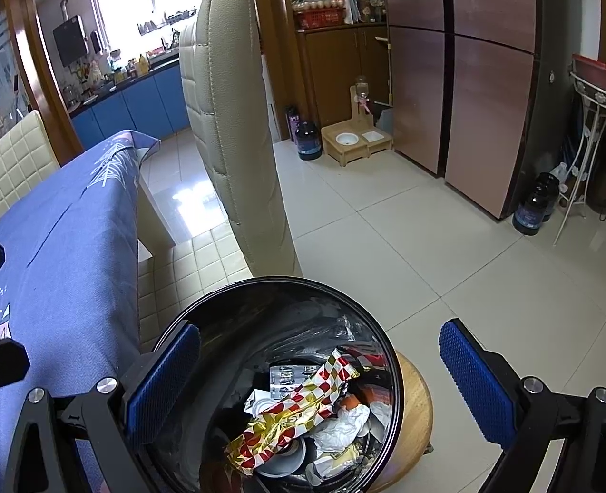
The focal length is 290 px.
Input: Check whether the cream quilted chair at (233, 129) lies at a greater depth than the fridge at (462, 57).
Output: No
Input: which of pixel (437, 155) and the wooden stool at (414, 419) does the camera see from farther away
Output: Pixel (437, 155)
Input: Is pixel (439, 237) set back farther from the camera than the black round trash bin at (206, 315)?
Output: Yes
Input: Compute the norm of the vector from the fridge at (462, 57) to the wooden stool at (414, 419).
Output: 127.2cm
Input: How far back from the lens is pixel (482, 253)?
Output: 107.2cm
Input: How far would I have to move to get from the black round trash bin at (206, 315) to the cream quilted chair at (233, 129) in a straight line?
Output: 17.8cm
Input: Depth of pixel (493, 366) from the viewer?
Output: 6.9cm
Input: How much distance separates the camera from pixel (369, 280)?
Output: 110.1cm
